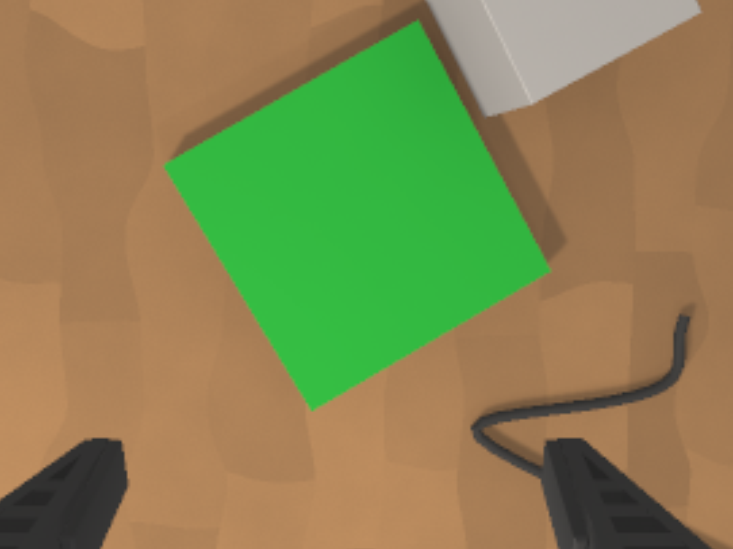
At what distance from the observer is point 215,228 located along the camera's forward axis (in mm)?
258

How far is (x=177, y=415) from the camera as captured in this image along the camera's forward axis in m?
0.271

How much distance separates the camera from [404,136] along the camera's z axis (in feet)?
0.858

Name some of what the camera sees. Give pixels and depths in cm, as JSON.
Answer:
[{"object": "tile", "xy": [361, 215], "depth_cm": 26.3}]

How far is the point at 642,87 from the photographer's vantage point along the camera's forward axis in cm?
27.6

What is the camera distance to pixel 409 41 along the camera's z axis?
0.849 ft
